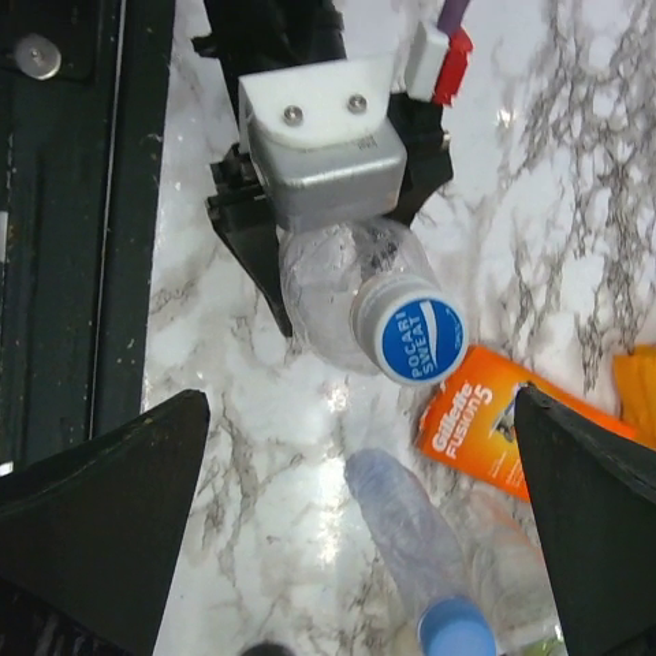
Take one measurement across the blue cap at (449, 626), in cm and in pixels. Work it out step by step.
True span ≈ 3.1 cm
Edges: (420, 626), (488, 626)
Span in the image = 488 - 420 = 68 px
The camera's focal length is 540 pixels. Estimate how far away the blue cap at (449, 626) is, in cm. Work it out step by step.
Distance from the camera = focal length * true span / span in the image = 540 * 3.1 / 68 = 24.6 cm
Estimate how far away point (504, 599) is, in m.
0.478
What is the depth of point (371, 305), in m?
0.159
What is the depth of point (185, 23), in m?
0.398
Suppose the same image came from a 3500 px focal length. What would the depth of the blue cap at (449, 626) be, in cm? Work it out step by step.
Distance from the camera = focal length * true span / span in the image = 3500 * 3.1 / 68 = 159.6 cm
